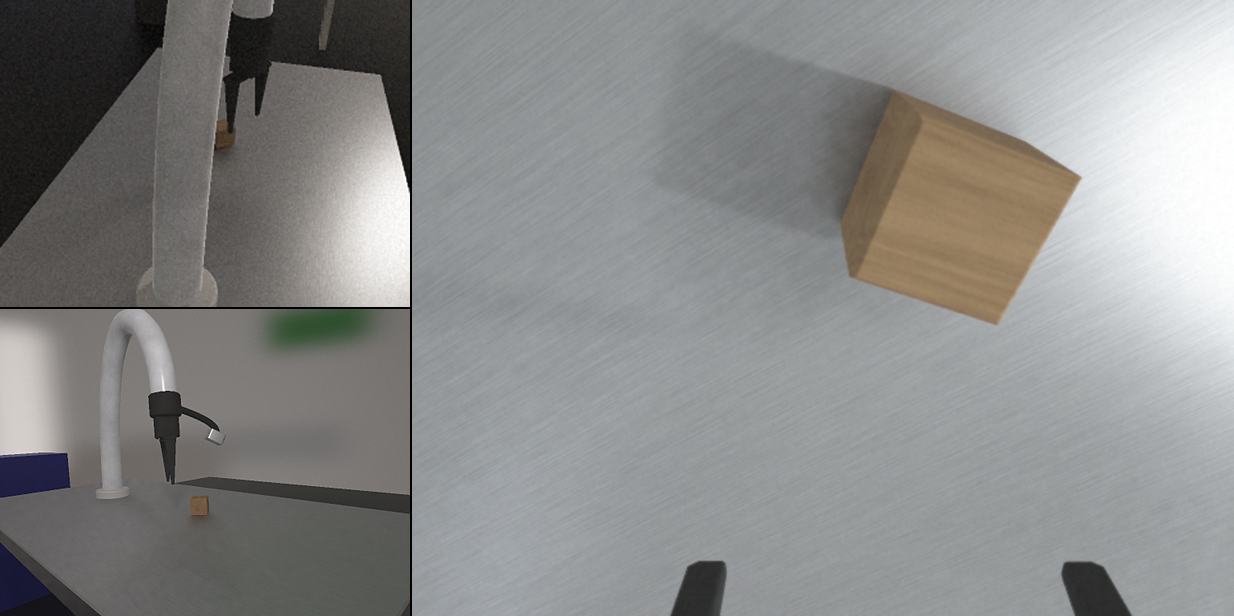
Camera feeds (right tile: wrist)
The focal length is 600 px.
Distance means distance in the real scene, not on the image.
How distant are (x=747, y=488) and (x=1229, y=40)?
171 millimetres

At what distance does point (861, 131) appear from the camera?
0.449 ft

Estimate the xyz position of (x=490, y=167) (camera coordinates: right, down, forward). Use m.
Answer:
(-0.077, -0.033, 0.138)

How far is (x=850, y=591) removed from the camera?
211mm

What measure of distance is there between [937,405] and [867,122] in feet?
0.274

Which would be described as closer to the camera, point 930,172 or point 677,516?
point 930,172

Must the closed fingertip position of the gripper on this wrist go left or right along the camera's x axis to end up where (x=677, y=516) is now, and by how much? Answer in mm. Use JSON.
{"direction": "left", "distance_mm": 60}

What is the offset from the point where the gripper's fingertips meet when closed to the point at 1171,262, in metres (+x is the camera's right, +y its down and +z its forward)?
(0.078, -0.060, 0.044)

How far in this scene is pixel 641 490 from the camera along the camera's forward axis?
0.185 metres

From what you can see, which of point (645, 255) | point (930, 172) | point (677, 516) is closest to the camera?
point (930, 172)

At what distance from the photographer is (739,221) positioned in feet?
0.479

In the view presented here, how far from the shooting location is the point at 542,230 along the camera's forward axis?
14.5 cm

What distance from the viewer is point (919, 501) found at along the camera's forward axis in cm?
19.1

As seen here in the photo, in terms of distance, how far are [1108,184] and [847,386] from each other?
8.6 centimetres

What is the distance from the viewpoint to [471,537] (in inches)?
7.55

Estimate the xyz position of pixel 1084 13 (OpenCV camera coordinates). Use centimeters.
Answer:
(5.6, -6.3, 12.7)

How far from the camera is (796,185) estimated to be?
142mm

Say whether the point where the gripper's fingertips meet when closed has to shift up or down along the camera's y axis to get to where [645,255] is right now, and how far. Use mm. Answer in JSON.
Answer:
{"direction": "up", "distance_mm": 62}

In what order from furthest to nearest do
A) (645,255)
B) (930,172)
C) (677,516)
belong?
(677,516), (645,255), (930,172)

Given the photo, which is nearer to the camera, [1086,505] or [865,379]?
[865,379]

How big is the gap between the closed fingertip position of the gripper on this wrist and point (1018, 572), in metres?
0.121

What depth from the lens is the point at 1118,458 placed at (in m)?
0.186

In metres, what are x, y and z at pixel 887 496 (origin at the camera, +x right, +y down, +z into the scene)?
(0.021, 0.061, 0.190)

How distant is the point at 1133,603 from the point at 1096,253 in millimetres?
146

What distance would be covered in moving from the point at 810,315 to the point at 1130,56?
96 millimetres

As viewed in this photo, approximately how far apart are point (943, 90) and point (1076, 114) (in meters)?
0.032
